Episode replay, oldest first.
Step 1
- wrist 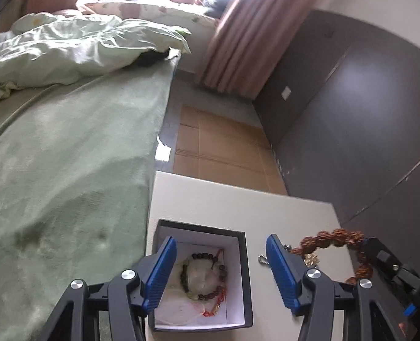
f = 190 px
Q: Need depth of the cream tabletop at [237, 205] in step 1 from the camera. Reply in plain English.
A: Its depth is about 31.9 centimetres.
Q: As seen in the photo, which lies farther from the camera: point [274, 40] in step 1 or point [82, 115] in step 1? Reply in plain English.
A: Looks like point [274, 40] in step 1.
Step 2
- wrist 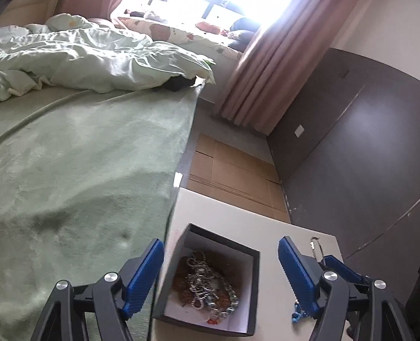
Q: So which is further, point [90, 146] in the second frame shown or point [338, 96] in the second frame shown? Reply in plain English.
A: Point [338, 96] in the second frame shown, it's more distant.
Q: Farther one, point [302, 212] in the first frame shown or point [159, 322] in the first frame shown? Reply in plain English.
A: Point [302, 212] in the first frame shown is further away.
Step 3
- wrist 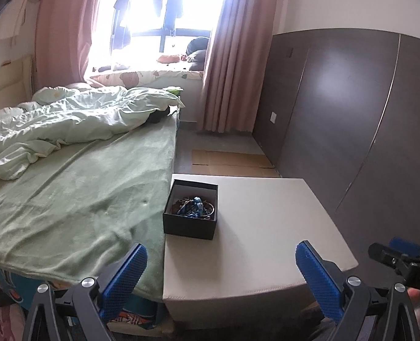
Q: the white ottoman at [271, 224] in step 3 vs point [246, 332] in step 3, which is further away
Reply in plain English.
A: That's point [246, 332] in step 3.
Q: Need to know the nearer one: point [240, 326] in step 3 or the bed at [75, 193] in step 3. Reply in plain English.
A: Pretty sure it's the bed at [75, 193] in step 3.
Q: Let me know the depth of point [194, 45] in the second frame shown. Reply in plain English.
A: Close to 137.3 centimetres.
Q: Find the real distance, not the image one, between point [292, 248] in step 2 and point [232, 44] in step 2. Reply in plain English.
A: I'd say 178.5 centimetres.
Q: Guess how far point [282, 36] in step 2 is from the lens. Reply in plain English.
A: 114.4 centimetres from the camera.
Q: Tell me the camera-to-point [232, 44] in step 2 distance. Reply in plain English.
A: I'd estimate 141.2 centimetres.
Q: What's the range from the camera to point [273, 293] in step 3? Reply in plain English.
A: Point [273, 293] in step 3 sits about 28.0 centimetres away.
